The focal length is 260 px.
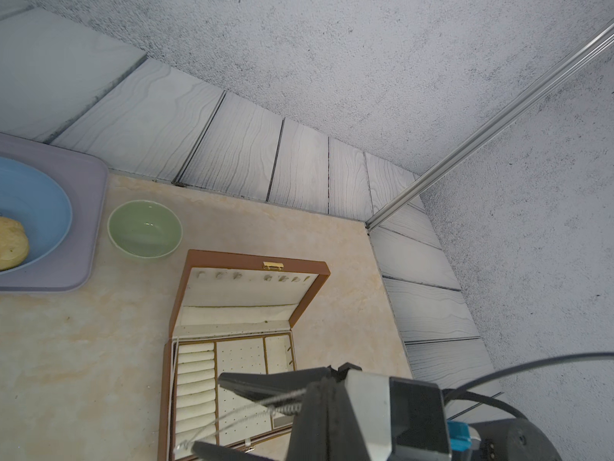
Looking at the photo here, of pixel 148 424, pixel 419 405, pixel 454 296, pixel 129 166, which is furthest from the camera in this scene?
pixel 454 296

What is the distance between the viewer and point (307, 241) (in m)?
0.767

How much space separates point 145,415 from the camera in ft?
1.320

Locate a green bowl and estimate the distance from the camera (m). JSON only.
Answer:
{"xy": [144, 231], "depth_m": 0.515}

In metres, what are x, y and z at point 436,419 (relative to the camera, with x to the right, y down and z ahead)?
(0.059, 0.080, 0.110)

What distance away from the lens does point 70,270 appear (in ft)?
1.437

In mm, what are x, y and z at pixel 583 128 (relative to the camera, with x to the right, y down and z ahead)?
(615, -213, 559)

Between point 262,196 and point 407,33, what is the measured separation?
482 mm

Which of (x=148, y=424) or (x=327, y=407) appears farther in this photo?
(x=148, y=424)

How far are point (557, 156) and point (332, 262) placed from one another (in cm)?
60.2

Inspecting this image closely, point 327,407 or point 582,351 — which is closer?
point 327,407

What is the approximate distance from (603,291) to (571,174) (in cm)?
24.5

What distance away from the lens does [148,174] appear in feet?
1.964

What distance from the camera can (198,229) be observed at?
0.598 m

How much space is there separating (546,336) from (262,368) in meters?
0.643

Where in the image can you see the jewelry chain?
(259, 403)

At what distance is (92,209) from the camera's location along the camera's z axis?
1.633ft

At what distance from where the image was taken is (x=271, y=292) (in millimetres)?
464

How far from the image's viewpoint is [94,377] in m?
0.395
